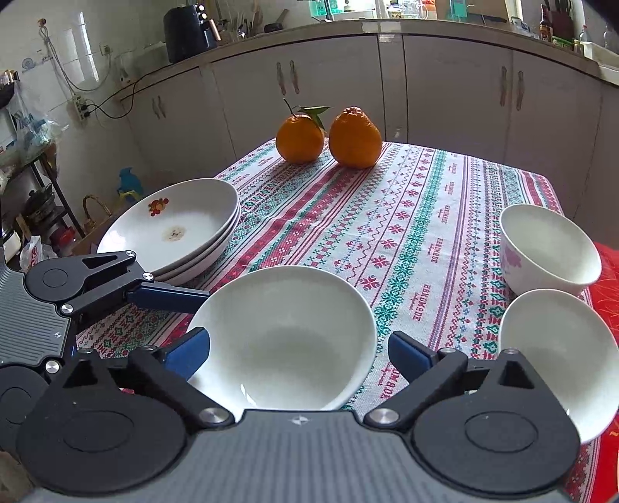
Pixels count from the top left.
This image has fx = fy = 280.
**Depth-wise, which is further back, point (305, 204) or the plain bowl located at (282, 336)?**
point (305, 204)

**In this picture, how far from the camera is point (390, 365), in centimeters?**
18.6

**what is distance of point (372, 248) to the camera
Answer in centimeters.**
28.0

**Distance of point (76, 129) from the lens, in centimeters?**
118.6

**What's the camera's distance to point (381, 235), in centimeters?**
29.3

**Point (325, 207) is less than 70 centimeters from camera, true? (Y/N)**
Y

